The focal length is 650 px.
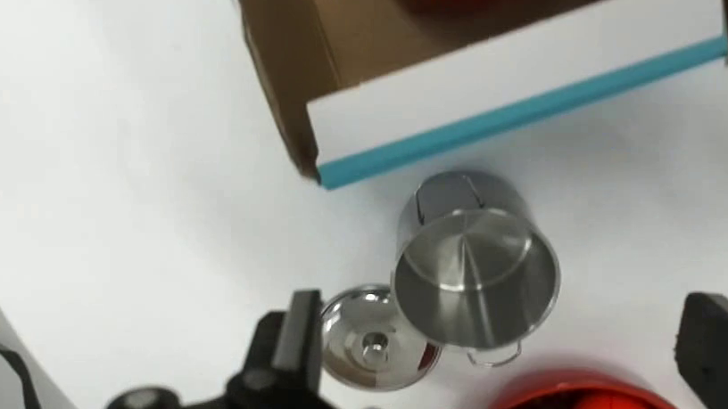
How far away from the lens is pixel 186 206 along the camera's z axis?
43.5 centimetres

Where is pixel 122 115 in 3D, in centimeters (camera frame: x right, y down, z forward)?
(-15.0, -5.5, 41.3)

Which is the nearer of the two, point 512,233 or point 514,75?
point 514,75

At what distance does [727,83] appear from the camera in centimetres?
37.8

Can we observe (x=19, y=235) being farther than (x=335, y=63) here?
Yes

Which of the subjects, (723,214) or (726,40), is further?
(723,214)

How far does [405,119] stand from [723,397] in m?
0.134

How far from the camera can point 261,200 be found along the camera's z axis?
0.428m

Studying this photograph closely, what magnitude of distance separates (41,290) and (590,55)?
414mm

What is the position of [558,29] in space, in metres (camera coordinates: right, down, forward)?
(0.063, -0.057, 0.216)

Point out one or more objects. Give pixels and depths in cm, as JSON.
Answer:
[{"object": "silver pot", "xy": [475, 266], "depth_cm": 43.1}, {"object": "silver lid", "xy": [375, 352], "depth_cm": 46.3}, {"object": "box", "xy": [517, 71], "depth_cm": 22.2}, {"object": "red bowl", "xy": [561, 384], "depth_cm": 41.7}]

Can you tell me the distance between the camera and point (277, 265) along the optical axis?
0.447 metres

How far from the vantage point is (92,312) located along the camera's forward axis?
1.564 feet

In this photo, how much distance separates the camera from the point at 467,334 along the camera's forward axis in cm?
38.9

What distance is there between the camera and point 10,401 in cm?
74.5

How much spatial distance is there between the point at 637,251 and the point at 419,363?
167mm

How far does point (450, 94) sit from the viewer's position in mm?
228

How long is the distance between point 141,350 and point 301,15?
0.291m
